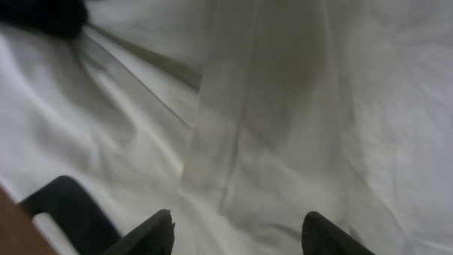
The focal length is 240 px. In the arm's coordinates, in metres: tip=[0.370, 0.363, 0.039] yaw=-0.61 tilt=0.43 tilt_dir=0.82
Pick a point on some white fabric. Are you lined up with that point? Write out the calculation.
White fabric: at (245, 112)
Spot straight below the gripper: (232, 194)
Error right in the picture ≈ 0.006 m
Error up in the picture ≈ 0.047 m
Picture right, in the arm's axes = (cos(yaw), sin(yaw)) = (cos(-0.61), sin(-0.61)) = (0.820, -0.573)
Picture up, in the arm's axes = (-sin(yaw), cos(yaw)) = (0.573, 0.820)
Move = error right * picture right + error up * picture up = 0.006 * (0.820, -0.573) + 0.047 * (0.573, 0.820) = (0.032, 0.035) m
Goal = tip + move = (0.370, 0.363) + (0.032, 0.035) = (0.402, 0.398) m
Distance to move = sqrt(0.032^2 + 0.035^2) = 0.047 m
Lined up (within 0.02 m)? 0.047 >= 0.02, so no
